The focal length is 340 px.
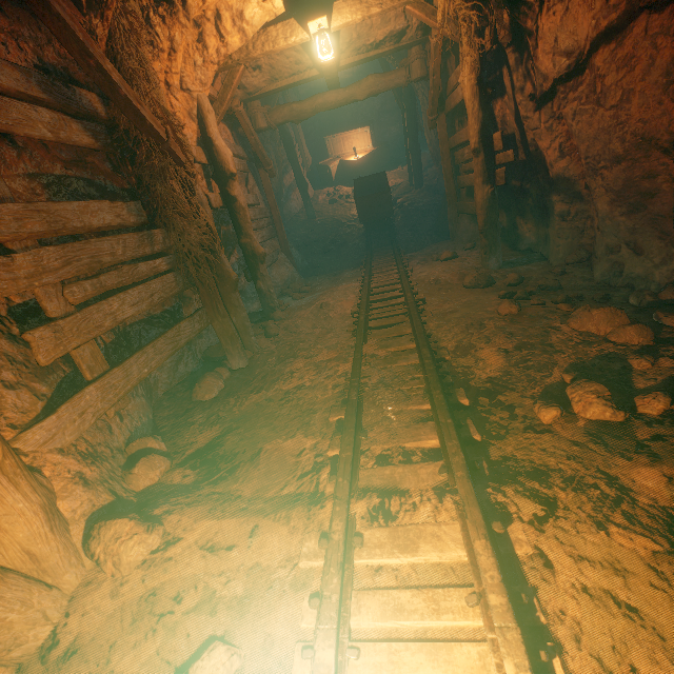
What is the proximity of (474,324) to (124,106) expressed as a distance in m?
4.17

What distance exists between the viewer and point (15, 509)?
1706mm

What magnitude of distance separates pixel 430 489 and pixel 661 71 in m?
3.94

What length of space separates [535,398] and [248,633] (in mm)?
2373

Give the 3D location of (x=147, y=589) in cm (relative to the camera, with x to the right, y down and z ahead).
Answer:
(-106, 141, 188)

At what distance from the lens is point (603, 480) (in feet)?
5.78

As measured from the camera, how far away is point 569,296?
407cm

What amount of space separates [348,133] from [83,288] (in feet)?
46.8

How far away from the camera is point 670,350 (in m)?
2.64

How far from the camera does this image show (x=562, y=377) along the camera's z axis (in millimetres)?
2660

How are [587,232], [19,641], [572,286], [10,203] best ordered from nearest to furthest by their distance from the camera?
[19,641]
[10,203]
[572,286]
[587,232]

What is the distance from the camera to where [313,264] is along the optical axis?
10.1 metres

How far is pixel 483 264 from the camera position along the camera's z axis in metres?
5.93

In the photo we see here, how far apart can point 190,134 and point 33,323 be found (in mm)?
4091

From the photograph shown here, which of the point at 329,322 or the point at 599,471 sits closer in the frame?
the point at 599,471

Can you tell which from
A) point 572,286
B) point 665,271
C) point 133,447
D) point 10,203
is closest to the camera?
point 10,203

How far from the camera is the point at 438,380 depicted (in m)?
2.90

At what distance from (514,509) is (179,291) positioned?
383 cm

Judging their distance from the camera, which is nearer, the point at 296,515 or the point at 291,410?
the point at 296,515

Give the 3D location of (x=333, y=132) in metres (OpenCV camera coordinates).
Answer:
(-0.16, -8.89, 14.62)

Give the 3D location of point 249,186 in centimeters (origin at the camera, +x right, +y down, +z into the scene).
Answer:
(-207, -354, 794)

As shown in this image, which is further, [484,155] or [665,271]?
[484,155]

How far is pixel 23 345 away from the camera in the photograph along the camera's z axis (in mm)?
2479
